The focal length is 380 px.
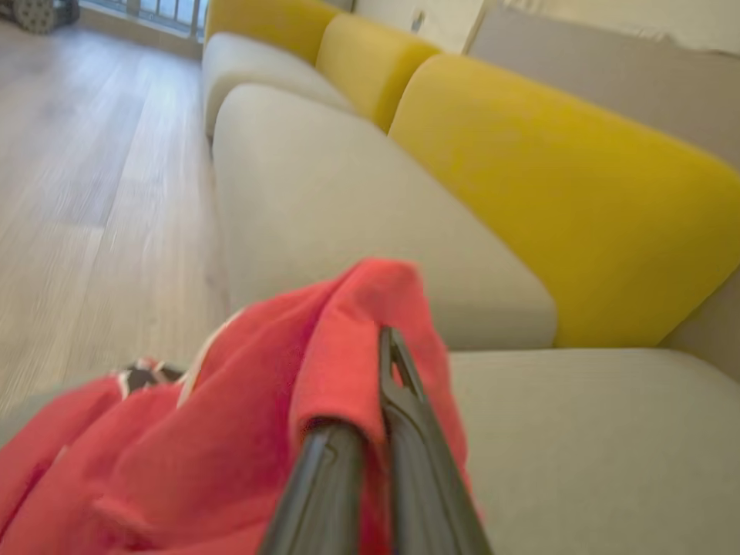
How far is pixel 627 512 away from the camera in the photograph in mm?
317

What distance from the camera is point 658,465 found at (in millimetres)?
387

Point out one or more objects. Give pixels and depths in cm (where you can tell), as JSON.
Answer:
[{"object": "red clothing", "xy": [250, 432]}, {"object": "seat", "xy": [613, 440], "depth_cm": 39.5}]

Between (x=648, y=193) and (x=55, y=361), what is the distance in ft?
3.448

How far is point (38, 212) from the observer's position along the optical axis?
0.917 metres

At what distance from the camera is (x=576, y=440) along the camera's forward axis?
374 mm

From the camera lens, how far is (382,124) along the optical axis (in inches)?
61.92

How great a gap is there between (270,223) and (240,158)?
343 millimetres

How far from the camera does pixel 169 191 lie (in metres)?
1.205

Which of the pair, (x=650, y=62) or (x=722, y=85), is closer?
(x=722, y=85)

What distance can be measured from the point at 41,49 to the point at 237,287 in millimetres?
2219

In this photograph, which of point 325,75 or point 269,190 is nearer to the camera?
point 269,190

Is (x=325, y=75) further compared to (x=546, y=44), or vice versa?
(x=325, y=75)

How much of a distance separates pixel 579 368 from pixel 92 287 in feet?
2.968

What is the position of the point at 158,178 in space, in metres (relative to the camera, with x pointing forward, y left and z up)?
(1.253, 0.692, 0.324)

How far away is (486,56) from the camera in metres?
1.469

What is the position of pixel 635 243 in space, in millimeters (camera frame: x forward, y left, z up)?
(664, -465, 60)

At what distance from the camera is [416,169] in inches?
40.67
